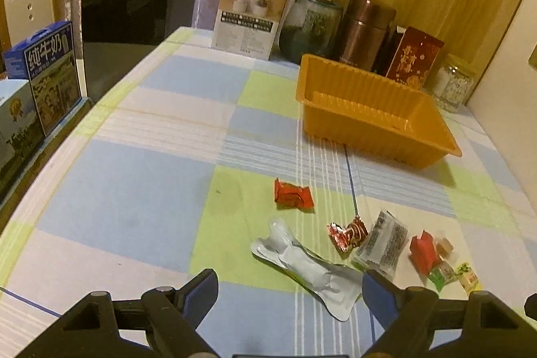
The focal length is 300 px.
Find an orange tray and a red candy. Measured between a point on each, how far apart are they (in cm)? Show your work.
Orange tray: at (367, 125), depth ≈ 39.9 cm
Red candy: at (291, 196), depth ≈ 33.2 cm
Gap in the image plane ≈ 14.5 cm
Depth gap = 39.9 - 33.2 = 6.7 cm
Distance = √(gap in the image plane² + depth gap²) = √(14.5² + 6.7²) = 16.0 cm
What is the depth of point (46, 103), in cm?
59.0
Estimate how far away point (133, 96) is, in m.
0.404
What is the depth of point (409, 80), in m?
0.663
